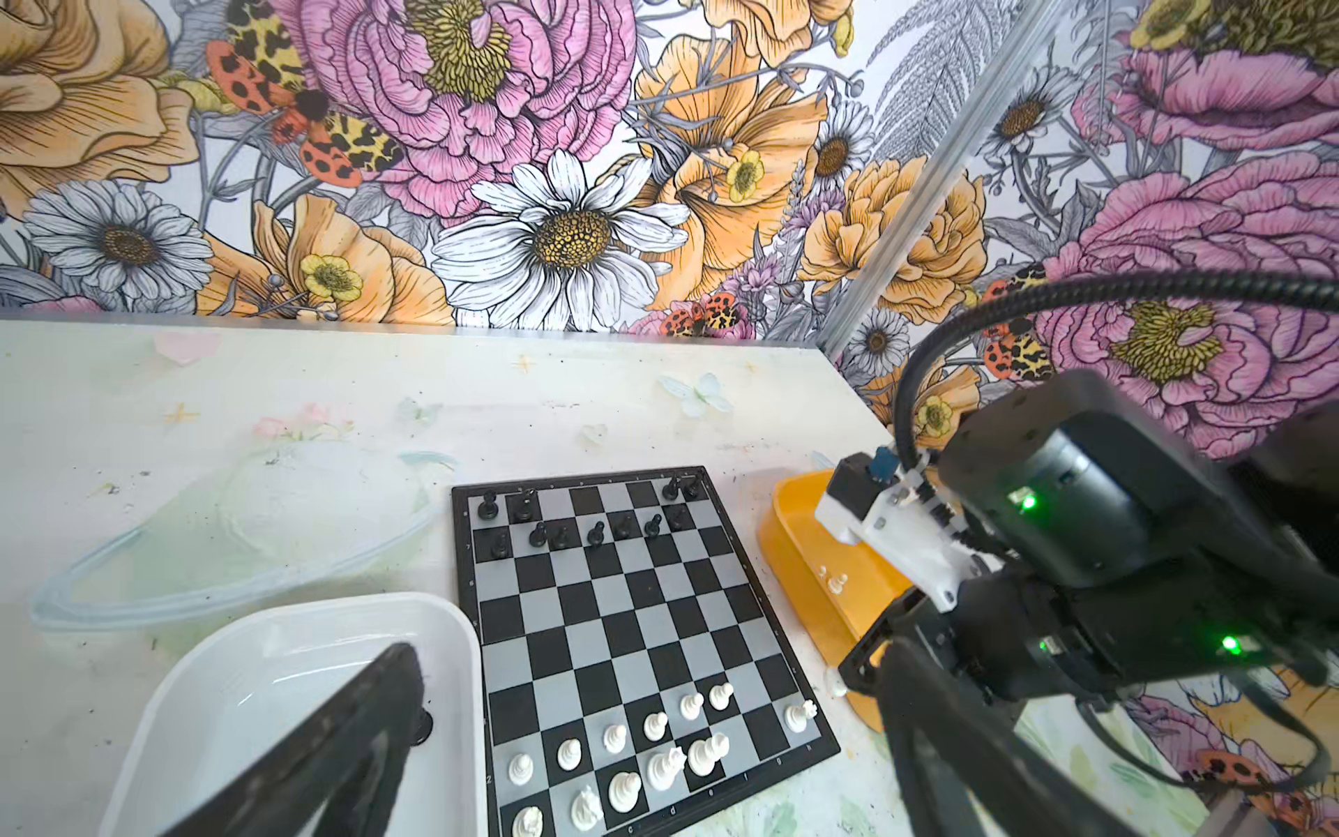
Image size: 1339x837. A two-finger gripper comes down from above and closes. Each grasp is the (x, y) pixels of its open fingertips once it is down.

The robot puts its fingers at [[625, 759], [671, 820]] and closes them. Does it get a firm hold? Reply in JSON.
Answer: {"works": false, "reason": "blocked"}

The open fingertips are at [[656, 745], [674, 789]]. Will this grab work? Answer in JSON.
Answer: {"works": true}

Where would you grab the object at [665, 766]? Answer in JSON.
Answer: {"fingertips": [[636, 732], [690, 810]]}

